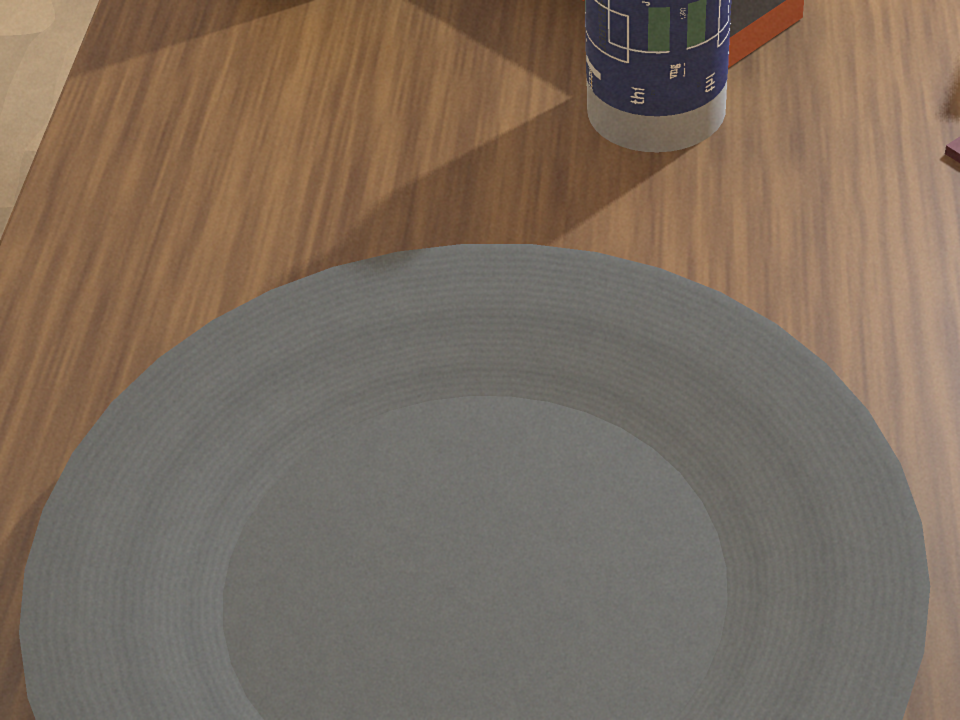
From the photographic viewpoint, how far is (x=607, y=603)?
461mm

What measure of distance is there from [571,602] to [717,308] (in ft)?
0.337

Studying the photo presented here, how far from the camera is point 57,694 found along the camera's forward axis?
435mm

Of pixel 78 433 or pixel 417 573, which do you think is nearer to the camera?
pixel 417 573

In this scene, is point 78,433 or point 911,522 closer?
point 911,522

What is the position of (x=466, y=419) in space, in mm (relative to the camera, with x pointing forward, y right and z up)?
(508, -4, -17)

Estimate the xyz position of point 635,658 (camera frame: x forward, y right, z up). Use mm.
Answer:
(449, 39, -74)

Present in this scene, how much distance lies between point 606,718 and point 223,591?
0.350 ft

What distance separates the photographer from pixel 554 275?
1.736 feet

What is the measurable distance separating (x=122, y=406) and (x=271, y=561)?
0.064 m

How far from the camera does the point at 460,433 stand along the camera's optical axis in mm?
504

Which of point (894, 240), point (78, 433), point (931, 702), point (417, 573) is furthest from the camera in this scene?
point (894, 240)

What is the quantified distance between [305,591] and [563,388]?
97 millimetres

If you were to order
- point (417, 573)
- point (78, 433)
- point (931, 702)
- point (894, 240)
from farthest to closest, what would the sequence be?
1. point (894, 240)
2. point (78, 433)
3. point (417, 573)
4. point (931, 702)

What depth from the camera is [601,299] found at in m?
0.523

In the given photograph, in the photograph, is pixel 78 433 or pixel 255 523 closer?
pixel 255 523

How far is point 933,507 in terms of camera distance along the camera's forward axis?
0.481m

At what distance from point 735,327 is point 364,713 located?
0.154 metres

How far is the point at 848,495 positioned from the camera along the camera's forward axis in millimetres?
467

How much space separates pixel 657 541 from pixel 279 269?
16.0 centimetres

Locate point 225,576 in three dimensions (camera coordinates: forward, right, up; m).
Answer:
(0.474, -0.067, -0.057)

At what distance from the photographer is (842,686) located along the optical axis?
427 millimetres

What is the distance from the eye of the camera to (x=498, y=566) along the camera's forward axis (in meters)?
0.471
